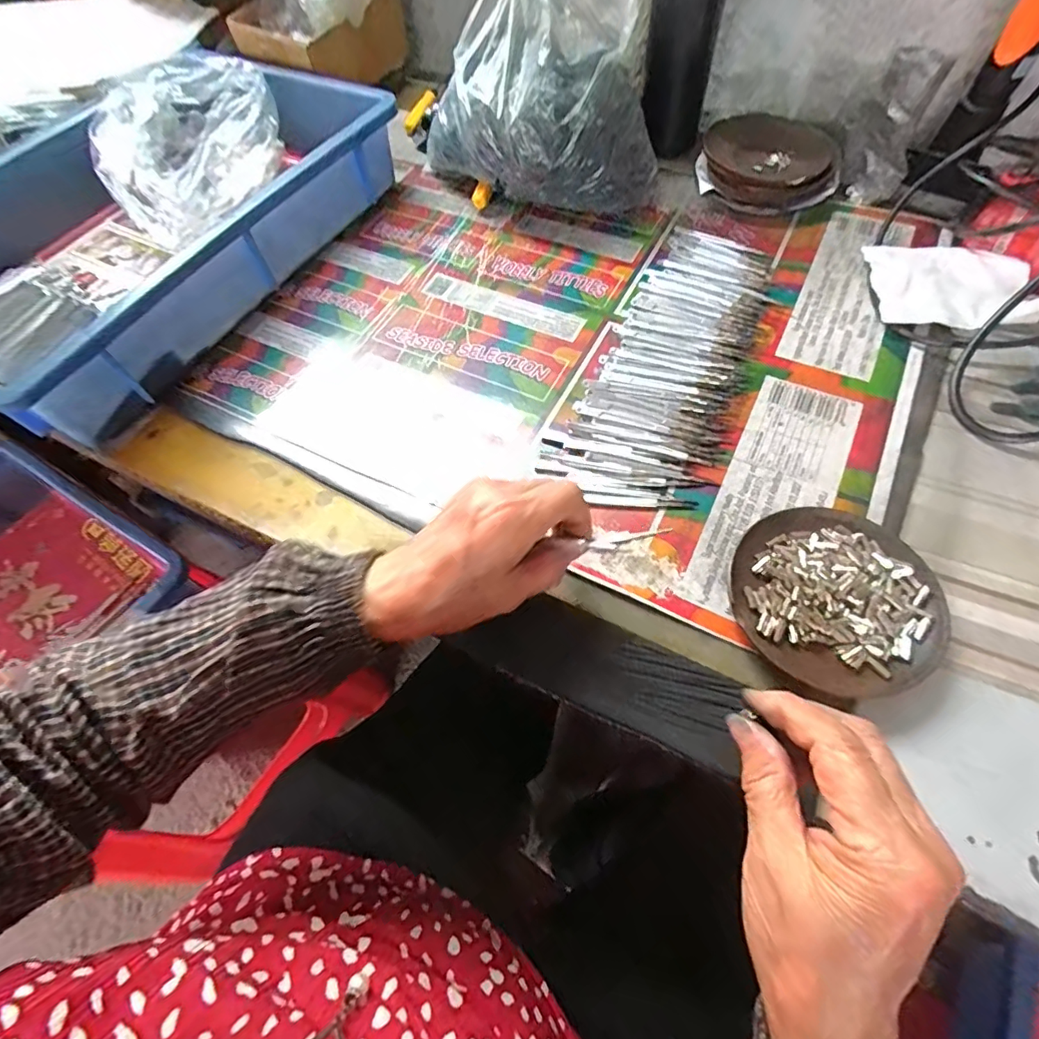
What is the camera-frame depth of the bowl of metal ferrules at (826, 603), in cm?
31.3
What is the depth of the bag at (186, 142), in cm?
51.5
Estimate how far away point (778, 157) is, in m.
0.50
